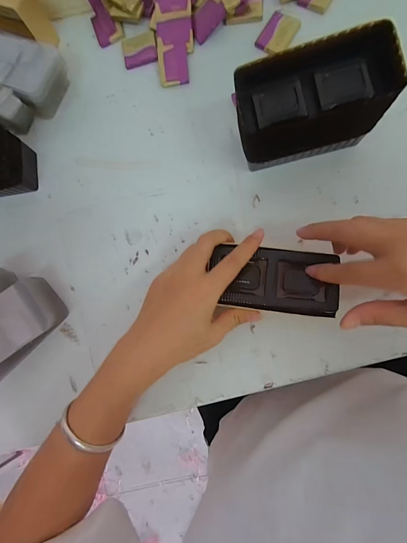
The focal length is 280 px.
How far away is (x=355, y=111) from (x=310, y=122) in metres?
0.037

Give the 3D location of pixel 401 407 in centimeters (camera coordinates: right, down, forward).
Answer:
(18.7, 12.9, 26.6)

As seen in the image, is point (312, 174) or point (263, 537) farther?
point (312, 174)

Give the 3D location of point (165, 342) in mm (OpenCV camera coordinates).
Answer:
(-31, 57, 227)

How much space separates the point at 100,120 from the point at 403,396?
44.5 centimetres

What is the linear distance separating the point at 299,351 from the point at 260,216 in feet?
0.456

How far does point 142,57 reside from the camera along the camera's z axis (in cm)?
31.4

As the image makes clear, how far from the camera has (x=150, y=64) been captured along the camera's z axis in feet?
1.035

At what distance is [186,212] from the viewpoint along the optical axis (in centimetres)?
30.0

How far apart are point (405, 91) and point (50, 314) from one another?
1.370 ft

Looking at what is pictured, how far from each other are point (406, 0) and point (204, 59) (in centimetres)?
20.4

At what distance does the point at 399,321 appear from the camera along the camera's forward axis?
7.62 inches

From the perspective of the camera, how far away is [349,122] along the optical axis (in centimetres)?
23.9

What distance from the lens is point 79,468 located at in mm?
246

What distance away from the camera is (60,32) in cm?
33.4

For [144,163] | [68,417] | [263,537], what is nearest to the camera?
[263,537]

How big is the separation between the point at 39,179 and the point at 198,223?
0.201 meters

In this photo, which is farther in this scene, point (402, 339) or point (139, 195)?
point (139, 195)

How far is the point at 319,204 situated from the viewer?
0.280 meters

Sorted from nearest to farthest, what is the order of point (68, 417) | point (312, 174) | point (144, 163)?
point (68, 417) < point (312, 174) < point (144, 163)

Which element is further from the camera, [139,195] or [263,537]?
[139,195]

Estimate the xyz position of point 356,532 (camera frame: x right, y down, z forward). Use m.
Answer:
(0.092, 0.157, 0.170)

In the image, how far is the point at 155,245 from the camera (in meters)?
0.303
